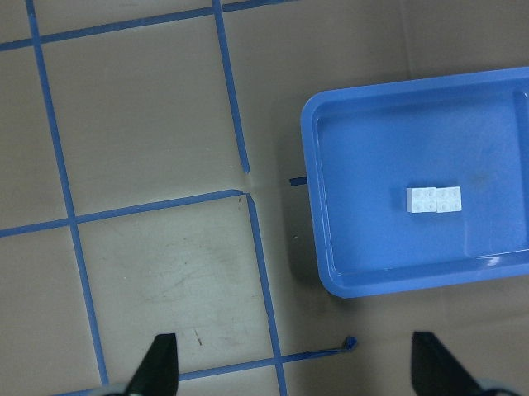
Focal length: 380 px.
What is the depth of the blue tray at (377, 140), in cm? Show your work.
True span ≈ 26.3 cm
Edges: (413, 81), (437, 286)
Span in the image = sqrt((437 - 413)^2 + (286 - 81)^2) = 206 px
Distance from the camera = focal length * true span / span in the image = 380 * 26.3 / 206 = 48.5 cm
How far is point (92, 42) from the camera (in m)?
0.500
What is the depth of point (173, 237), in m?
0.516
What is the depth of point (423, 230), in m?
0.520
